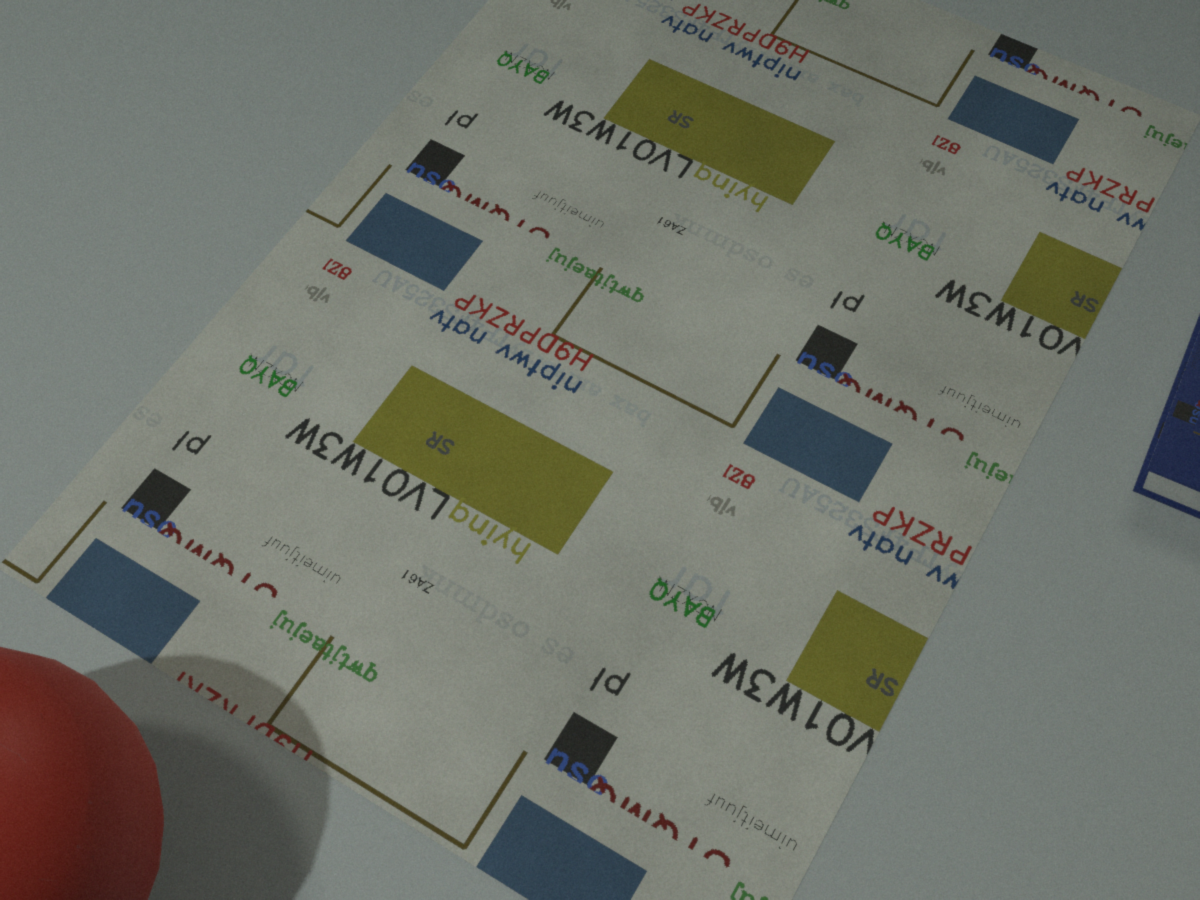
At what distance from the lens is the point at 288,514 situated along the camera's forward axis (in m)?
0.374

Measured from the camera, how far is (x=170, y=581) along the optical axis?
1.197 feet

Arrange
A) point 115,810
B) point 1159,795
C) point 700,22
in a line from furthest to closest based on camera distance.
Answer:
point 700,22 → point 1159,795 → point 115,810

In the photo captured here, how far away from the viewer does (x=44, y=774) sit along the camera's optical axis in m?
0.276

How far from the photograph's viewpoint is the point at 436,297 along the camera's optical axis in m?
0.405

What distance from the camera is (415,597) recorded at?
0.362m

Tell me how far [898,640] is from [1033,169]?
15.6 cm

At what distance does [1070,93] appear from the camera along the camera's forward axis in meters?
0.439

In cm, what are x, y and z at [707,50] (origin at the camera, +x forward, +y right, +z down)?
(44.8, 3.3, -12.3)

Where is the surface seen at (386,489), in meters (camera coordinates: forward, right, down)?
(0.377, -0.055, 0.010)

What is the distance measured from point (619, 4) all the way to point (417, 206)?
3.89 inches

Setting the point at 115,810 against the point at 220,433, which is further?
the point at 220,433

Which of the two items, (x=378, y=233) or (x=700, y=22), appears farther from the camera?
(x=700, y=22)

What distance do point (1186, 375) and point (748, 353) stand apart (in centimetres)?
11.4

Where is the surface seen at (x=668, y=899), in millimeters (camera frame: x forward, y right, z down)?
(327, 15, 101)

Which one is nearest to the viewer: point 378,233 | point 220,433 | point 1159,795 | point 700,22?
point 1159,795

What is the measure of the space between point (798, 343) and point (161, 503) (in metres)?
0.175

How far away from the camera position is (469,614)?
0.360 metres

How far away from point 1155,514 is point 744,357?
0.373 feet

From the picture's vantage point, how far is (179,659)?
355mm

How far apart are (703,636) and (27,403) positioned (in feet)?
0.629

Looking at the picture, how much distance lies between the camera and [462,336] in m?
0.399

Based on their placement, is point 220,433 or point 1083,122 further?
point 1083,122
